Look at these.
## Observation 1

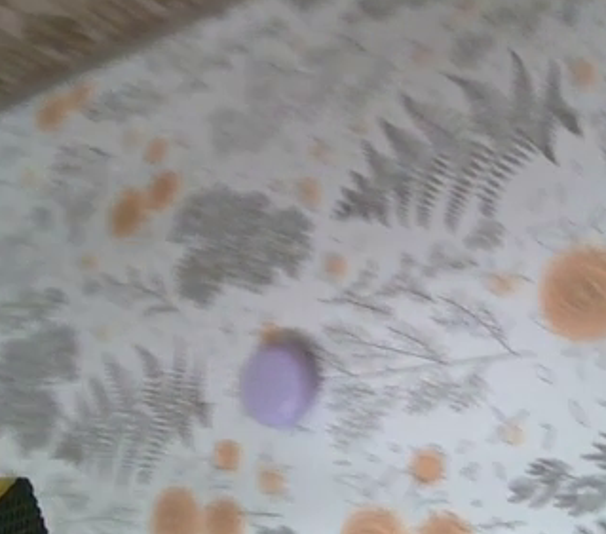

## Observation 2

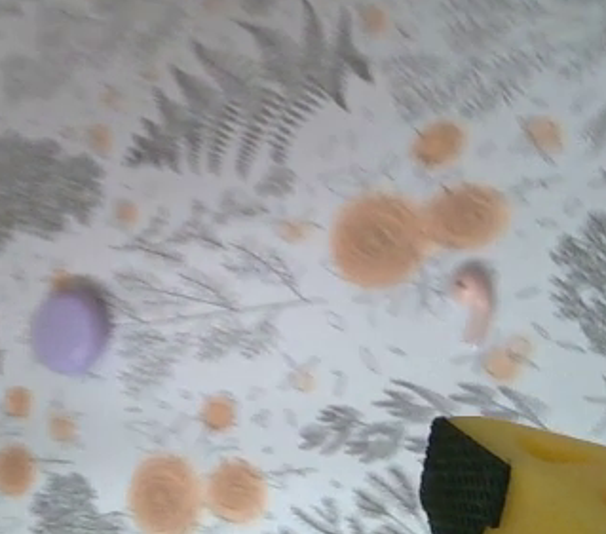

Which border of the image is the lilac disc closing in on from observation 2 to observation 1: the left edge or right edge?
right edge
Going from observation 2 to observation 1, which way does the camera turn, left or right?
left
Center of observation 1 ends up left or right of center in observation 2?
left
